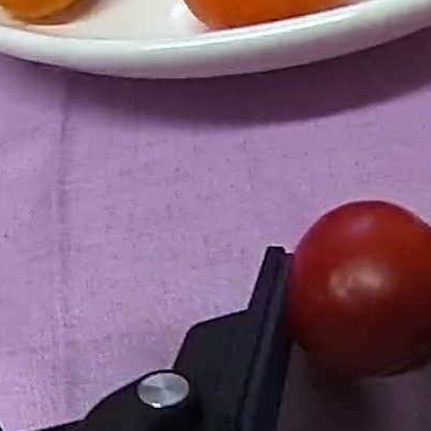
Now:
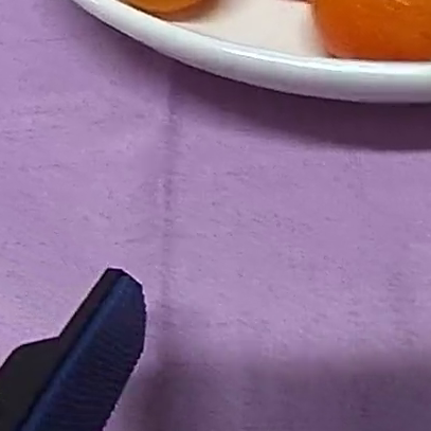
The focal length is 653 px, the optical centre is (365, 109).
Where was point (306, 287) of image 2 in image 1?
[204, 284]
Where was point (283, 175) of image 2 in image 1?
[176, 166]
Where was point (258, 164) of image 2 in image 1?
[151, 159]
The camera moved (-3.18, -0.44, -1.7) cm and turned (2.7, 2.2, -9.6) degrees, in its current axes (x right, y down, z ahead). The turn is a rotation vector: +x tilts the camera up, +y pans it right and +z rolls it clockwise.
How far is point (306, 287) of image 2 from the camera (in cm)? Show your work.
Match in image 1: (204, 284)
Lens distortion: too large to triangulate
Depth ≈ 14.5 cm
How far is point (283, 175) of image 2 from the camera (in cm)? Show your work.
Match in image 1: (176, 166)
Lens distortion: too large to triangulate
Depth ≈ 16.4 cm
